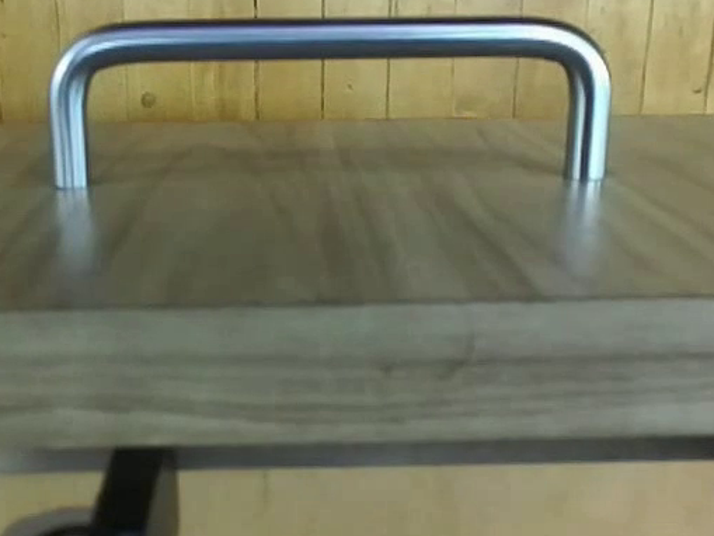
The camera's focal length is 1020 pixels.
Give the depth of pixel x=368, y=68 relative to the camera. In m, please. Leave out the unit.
0.929
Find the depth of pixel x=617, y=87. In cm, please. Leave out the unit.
96.3
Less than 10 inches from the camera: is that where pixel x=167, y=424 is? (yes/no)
Yes
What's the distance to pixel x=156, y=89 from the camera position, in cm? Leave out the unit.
91.4
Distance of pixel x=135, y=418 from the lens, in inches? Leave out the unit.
5.2
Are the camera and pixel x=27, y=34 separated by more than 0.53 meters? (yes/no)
Yes
